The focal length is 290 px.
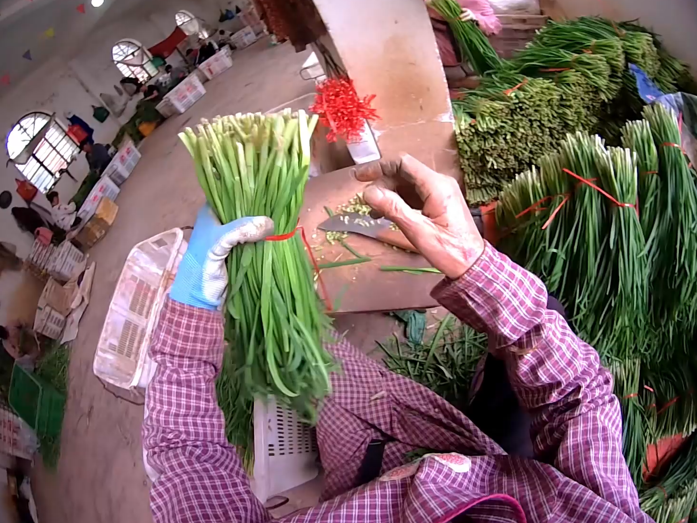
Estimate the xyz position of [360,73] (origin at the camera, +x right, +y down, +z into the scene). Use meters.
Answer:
(0.037, -0.503, 0.667)

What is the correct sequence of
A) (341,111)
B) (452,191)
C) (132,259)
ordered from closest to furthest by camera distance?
(452,191), (341,111), (132,259)

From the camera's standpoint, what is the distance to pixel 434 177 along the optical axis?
22.4 centimetres

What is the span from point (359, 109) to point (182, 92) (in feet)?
11.76

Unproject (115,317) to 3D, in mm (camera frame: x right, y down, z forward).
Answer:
(-1038, 256, 988)

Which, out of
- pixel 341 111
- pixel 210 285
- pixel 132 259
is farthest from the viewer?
pixel 132 259

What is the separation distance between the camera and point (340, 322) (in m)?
0.96

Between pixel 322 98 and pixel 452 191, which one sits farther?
pixel 322 98

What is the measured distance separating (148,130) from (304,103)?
12.275 ft

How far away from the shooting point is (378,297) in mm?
562

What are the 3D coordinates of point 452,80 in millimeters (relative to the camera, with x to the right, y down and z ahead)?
(533, -910, 1209)

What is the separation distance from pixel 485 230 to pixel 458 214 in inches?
32.41

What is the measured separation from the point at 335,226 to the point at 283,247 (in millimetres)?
407

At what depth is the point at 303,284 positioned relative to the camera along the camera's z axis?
1.112ft

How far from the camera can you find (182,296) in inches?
10.25

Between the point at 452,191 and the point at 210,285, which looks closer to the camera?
the point at 452,191

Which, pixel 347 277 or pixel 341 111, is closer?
pixel 347 277

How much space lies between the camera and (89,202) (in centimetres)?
243.6

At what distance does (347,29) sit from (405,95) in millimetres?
256

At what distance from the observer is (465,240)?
0.22 m

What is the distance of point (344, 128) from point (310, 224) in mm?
273

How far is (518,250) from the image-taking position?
27.03 inches

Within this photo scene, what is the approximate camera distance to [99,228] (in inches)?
90.54
